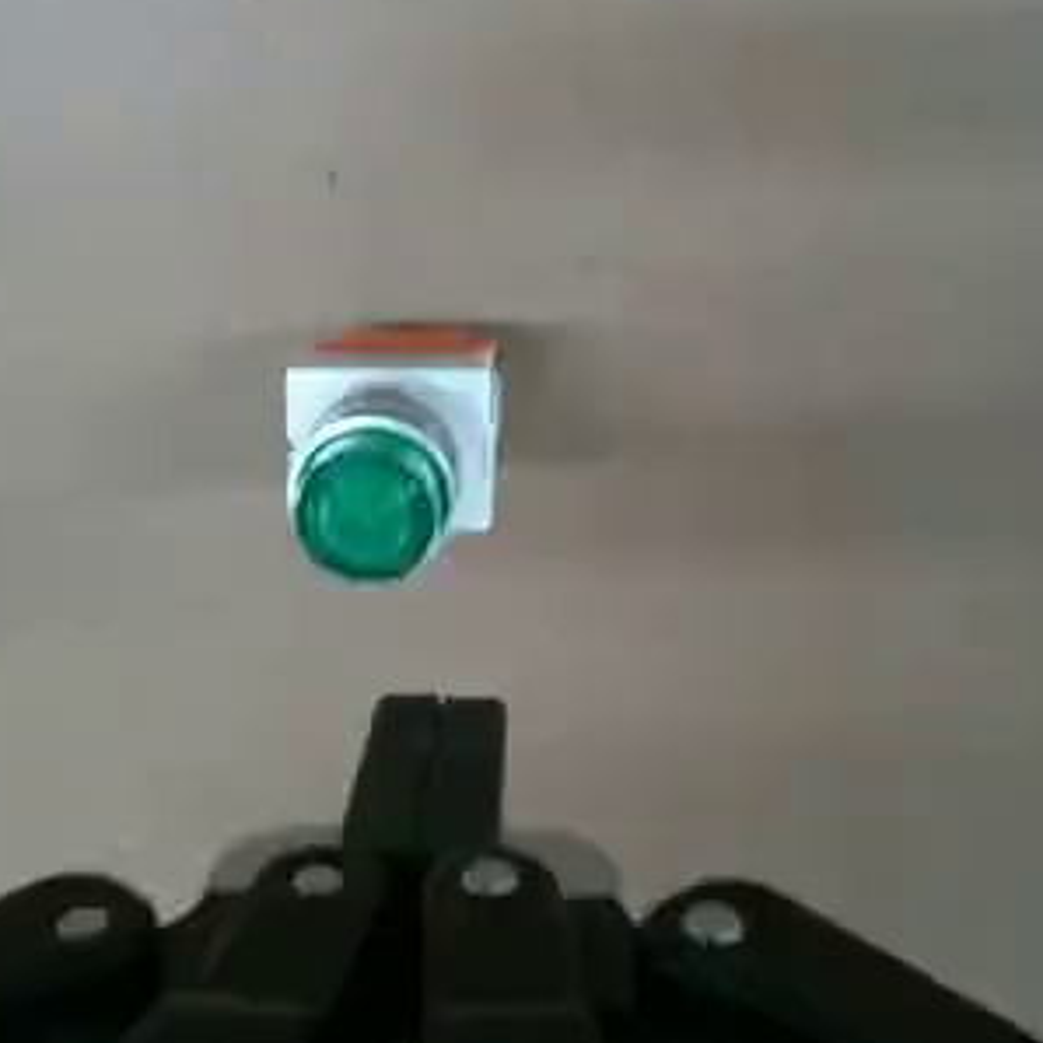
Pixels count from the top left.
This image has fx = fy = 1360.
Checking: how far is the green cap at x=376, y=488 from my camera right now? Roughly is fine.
Around 8 inches.

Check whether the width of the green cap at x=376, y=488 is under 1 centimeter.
No

